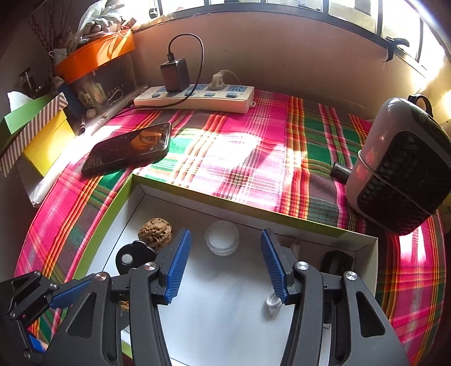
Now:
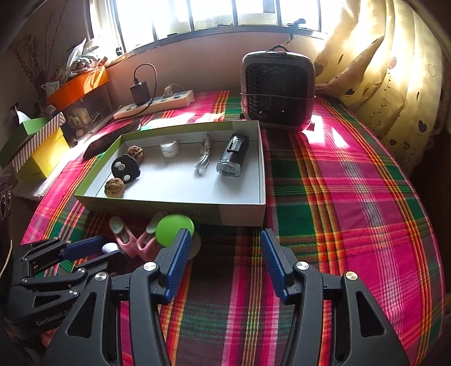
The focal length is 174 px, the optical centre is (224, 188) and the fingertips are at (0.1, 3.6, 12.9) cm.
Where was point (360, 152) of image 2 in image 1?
[430, 269]
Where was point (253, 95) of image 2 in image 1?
[382, 180]
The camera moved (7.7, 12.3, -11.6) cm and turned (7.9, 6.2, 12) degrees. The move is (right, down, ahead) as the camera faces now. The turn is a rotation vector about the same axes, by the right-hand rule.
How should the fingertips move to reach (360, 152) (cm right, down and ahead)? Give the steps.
Same point in image 1: (430, 269)
Lens distortion: too large to triangulate
Depth by eye ~ 21.6 cm
Right of the camera ~ 22.3 cm
Down from the camera ~ -6.0 cm
From the fingertips = (right, down, depth) - fingertips = (22.3, -6.0, 21.6) - (0.1, 3.6, 12.9) = (22.2, -9.6, 8.7) cm
Between the fingers? no
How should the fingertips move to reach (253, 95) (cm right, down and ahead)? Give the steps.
Same point in image 1: (382, 180)
Lens distortion: too large to triangulate
Depth by eye ~ 23.2 cm
Right of the camera ~ 4.4 cm
Down from the camera ~ -14.1 cm
From the fingertips = (right, down, depth) - fingertips = (4.4, -14.1, 23.2) - (0.1, 3.6, 12.9) = (4.3, -17.7, 10.3) cm
Between the fingers? no
